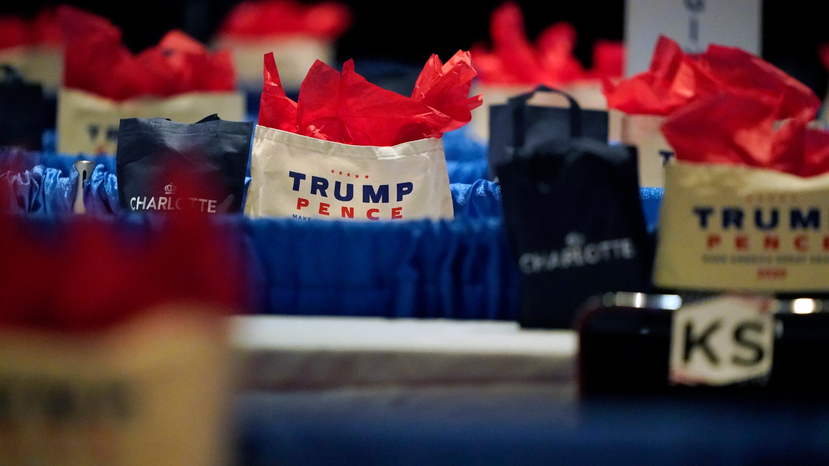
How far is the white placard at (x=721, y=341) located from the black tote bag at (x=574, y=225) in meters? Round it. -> roughly 0.3 metres
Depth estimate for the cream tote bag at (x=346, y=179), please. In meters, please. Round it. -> roughly 2.3 metres
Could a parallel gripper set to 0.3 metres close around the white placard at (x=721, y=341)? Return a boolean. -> true
